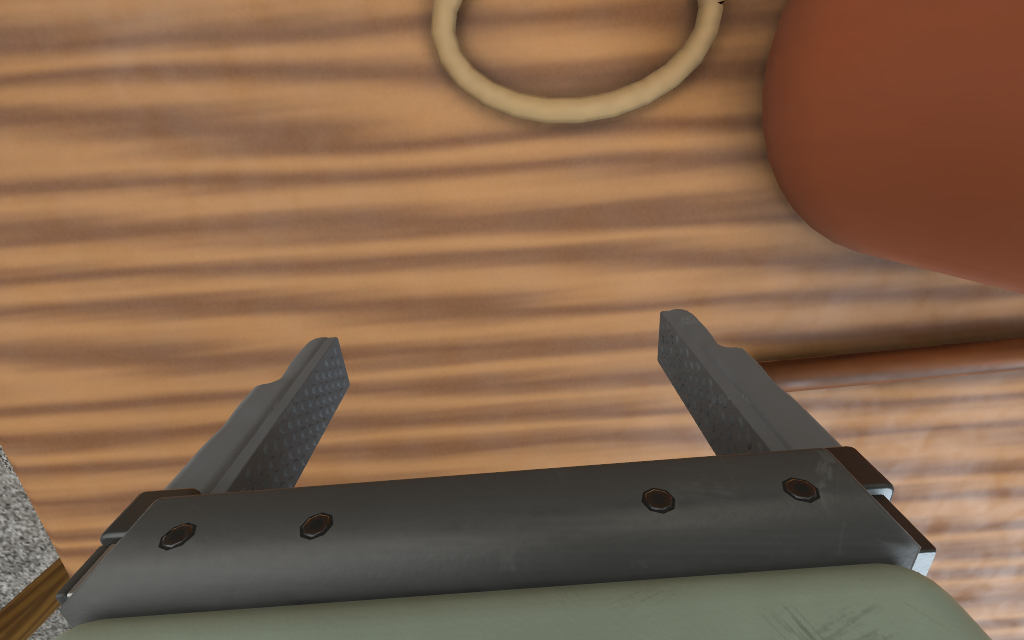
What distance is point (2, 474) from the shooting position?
1.176m

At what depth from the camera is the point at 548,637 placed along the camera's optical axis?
2.00 inches

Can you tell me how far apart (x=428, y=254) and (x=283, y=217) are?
3.21 inches

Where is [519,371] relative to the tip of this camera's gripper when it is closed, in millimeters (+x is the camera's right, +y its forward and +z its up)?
(9, 126, -22)

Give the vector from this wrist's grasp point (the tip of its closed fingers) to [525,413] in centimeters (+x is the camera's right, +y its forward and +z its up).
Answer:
(1.3, 13.6, -5.0)

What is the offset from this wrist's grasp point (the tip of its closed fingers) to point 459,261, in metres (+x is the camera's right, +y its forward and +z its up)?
(-0.026, 0.103, 0.044)

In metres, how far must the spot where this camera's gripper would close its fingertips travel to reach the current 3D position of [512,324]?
0.116

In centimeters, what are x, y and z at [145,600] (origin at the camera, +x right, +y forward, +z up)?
(-4.7, 5.9, -3.6)

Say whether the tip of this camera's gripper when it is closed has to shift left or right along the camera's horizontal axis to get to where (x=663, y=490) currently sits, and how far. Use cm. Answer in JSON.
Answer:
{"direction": "right", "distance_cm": 2.7}

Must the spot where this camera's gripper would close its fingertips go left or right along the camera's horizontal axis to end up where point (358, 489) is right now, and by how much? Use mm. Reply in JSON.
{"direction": "left", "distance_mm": 21}

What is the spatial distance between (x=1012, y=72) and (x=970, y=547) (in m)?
0.382

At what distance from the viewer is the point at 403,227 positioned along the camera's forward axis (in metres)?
0.259

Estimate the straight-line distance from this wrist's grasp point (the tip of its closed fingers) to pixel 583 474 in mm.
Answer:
92

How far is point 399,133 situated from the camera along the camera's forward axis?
0.800ft

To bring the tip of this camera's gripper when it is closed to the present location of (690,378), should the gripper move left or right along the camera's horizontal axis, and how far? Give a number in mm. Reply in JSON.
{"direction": "right", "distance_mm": 56}

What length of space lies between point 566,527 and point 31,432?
394mm

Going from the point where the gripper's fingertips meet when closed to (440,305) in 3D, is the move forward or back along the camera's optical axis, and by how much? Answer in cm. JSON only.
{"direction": "forward", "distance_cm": 11.1}

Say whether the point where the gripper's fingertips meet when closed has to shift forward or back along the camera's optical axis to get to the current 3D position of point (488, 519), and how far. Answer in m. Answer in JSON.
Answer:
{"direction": "back", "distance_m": 0.097}

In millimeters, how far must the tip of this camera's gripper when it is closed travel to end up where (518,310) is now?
114

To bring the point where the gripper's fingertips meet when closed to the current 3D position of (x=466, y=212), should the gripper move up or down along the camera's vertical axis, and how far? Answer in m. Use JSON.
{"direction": "up", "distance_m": 0.070}
